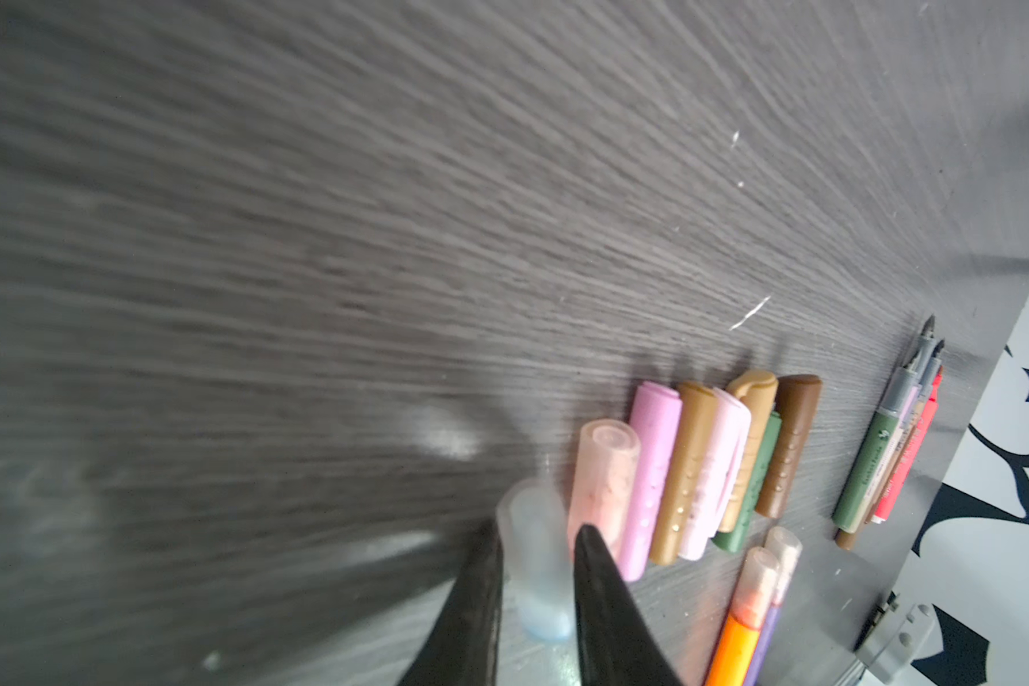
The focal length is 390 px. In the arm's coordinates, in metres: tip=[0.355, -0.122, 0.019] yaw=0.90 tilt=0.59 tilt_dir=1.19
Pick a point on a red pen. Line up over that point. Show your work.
Red pen: pixel (911, 449)
Going straight down, the gripper lands at: (532, 552)
Error right in the picture ≈ 0.334 m
Error up in the picture ≈ -0.091 m, ignoring height (the point only appears above the landing spot because of the viewpoint)
Picture right, in the arm's axes = (cos(yaw), sin(yaw)) = (cos(0.90), sin(0.90)) = (0.622, 0.783)
Picture up, in the arm's axes = (-sin(yaw), cos(yaw)) = (-0.783, 0.622)
Move = error right × picture right + error up × picture up = 0.334 × (0.622, 0.783) + (-0.091) × (-0.783, 0.622) = (0.279, 0.205) m
New position = tip + move = (0.355, -0.122) + (0.279, 0.205) = (0.634, 0.083) m
Length of the move = √(0.279² + 0.205²) = 0.346 m
Lined up before moving (within 0.02 m)? 0.346 ≥ 0.02, so no
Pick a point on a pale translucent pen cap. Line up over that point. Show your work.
Pale translucent pen cap: pixel (750, 605)
Going straight down, the gripper lands at: (532, 552)
Error right in the picture ≈ 0.135 m
Error up in the picture ≈ -0.110 m
Picture right, in the arm's axes = (cos(yaw), sin(yaw)) = (cos(0.90), sin(0.90)) = (0.622, 0.783)
Picture up, in the arm's axes = (-sin(yaw), cos(yaw)) = (-0.783, 0.622)
Move = error right × picture right + error up × picture up = 0.135 × (0.622, 0.783) + (-0.110) × (-0.783, 0.622) = (0.170, 0.037) m
New position = tip + move = (0.355, -0.122) + (0.170, 0.037) = (0.525, -0.085) m
Length of the move = √(0.170² + 0.037²) = 0.174 m
Lined up before moving (within 0.02 m)? 0.174 ≥ 0.02, so no
